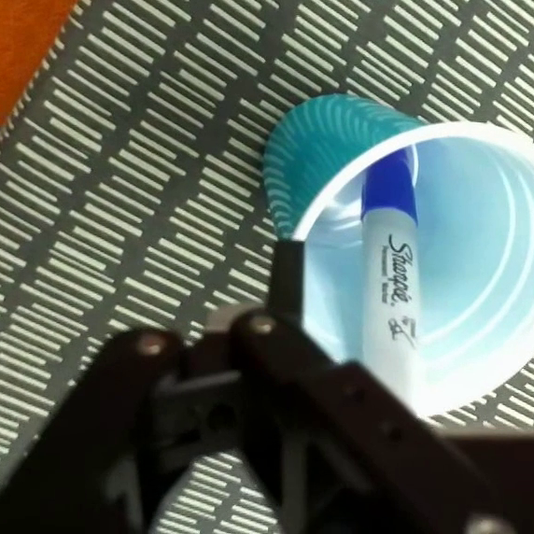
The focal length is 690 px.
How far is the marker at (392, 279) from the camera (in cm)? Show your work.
Physical size ≈ 1.8 cm
Edge pixels: (366, 279), (418, 279)
Size in the image = 418 - 366 = 52 px
Distance = focal length * physical size / size in the image = 690 * 1.8 / 52 = 23.9 cm
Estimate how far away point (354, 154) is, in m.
0.190
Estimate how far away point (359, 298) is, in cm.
23.7
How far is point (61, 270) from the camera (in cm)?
29.5
